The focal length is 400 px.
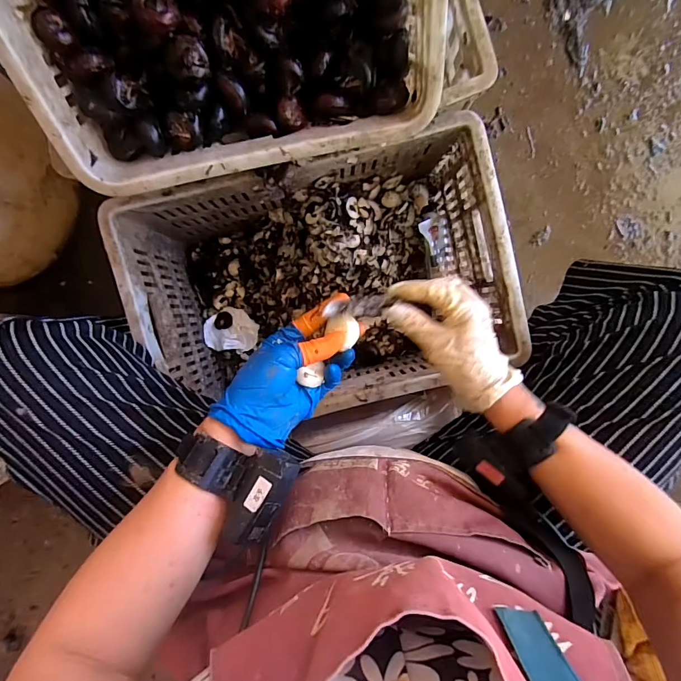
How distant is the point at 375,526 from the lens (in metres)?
0.308

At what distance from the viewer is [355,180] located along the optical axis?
57.7 centimetres

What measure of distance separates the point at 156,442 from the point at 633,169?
0.906 m

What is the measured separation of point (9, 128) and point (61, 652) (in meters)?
0.614

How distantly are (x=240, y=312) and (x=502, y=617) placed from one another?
1.959ft

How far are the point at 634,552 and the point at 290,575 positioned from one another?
250 mm

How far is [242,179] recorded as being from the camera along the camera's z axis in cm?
47.9

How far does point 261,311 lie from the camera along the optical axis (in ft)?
2.345

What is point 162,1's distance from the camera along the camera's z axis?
33.2 cm

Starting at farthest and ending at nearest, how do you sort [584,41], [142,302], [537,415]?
[584,41], [142,302], [537,415]

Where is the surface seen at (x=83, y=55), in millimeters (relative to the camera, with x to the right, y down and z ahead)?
(-225, -249, 353)

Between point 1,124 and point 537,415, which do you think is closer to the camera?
point 537,415

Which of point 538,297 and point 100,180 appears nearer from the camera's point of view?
point 100,180

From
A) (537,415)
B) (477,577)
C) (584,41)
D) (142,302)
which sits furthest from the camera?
(584,41)

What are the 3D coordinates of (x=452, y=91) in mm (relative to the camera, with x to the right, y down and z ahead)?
(122, -271, 441)

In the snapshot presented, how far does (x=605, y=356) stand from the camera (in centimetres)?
40.6

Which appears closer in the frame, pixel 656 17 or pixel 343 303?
pixel 343 303

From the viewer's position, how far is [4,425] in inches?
13.68

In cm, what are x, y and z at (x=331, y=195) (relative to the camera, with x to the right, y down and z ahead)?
(-1.3, -19.9, 55.7)

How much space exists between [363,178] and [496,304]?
25.1 centimetres

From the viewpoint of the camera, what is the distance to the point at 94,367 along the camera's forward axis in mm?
385

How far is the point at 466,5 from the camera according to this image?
1.441ft

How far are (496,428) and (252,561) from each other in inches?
9.21
